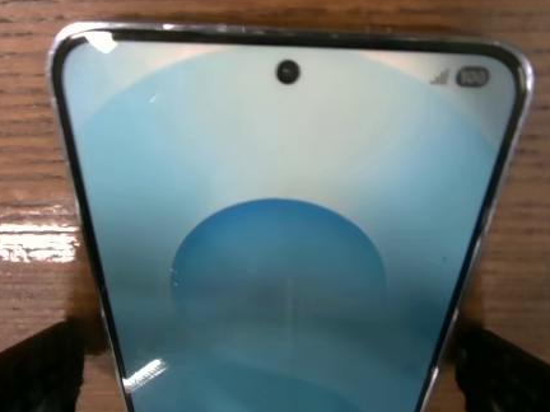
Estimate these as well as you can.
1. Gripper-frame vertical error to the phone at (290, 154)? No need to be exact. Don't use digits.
two inches up
